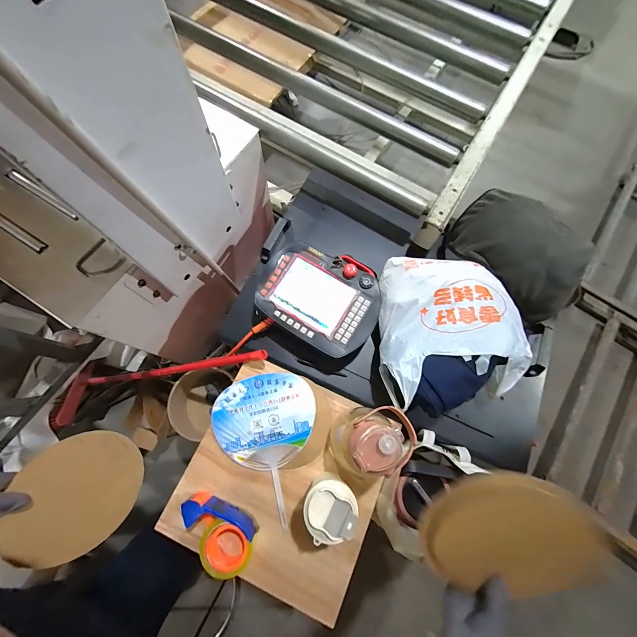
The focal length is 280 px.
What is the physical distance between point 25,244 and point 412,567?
1.491 m

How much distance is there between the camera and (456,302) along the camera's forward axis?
0.579 m

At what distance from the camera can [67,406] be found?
3.621ft

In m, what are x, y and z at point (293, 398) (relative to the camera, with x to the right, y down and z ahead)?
(-0.058, 0.183, 0.646)

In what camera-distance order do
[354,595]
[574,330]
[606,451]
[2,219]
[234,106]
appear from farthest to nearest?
1. [574,330]
2. [606,451]
3. [354,595]
4. [234,106]
5. [2,219]

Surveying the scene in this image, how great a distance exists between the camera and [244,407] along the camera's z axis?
0.637 metres

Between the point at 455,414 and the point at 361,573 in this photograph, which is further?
the point at 361,573

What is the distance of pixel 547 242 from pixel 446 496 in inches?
21.88

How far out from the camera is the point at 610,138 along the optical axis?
164.5cm

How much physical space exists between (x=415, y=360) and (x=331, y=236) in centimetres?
43.7

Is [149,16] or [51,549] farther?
[51,549]

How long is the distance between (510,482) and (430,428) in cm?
28.7

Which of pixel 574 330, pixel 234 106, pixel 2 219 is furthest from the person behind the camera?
pixel 574 330

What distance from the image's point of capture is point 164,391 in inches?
41.49

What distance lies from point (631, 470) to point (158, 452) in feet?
5.997

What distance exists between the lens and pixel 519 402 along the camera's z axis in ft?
2.206

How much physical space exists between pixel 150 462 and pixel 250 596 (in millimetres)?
622

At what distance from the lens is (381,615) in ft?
3.162

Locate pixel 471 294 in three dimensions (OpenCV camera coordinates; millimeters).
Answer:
(314, -49, 578)

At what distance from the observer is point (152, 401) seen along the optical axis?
38.94 inches

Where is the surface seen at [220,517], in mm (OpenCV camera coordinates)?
(-188, 383, 540)

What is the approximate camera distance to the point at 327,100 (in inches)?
32.92

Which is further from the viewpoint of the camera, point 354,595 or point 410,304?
point 354,595
